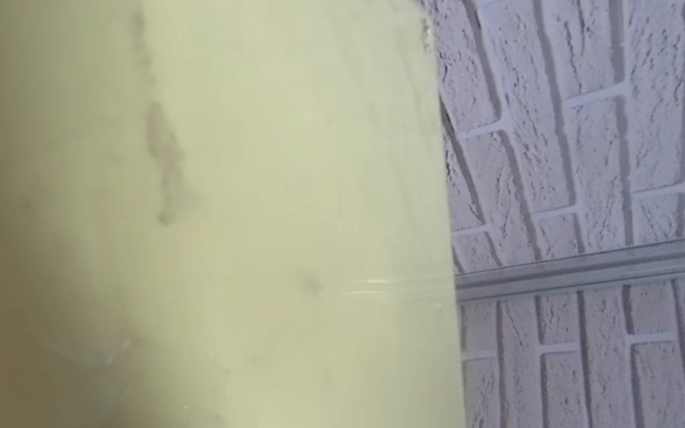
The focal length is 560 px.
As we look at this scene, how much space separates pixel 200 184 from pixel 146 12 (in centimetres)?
2.3

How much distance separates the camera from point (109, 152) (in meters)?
0.074

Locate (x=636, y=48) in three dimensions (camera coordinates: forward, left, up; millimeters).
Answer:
(594, -224, 118)

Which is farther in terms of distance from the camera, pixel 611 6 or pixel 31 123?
pixel 611 6

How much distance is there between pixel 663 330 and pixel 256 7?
77.7cm

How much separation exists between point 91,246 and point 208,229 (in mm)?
18

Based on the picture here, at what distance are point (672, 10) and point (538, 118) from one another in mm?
124

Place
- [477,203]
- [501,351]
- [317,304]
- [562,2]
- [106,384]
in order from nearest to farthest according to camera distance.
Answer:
[106,384], [317,304], [562,2], [477,203], [501,351]

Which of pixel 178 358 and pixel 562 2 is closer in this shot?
pixel 178 358

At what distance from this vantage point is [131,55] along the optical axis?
0.078 metres

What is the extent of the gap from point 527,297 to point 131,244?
0.820m

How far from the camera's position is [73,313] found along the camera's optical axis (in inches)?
2.76

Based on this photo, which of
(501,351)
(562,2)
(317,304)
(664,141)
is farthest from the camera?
(501,351)

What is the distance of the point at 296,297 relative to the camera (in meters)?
0.107

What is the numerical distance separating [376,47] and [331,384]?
97mm

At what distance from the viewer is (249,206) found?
0.096 m

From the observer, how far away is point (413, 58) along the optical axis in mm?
218

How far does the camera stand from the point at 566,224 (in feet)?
2.571

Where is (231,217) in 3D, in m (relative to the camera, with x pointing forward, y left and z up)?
(0.090, 0.018, 0.000)

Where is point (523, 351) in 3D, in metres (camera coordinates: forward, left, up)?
(0.814, -0.221, -0.173)

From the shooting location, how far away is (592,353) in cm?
78.6

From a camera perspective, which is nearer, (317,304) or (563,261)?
(317,304)

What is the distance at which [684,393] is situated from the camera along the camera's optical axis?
734 millimetres
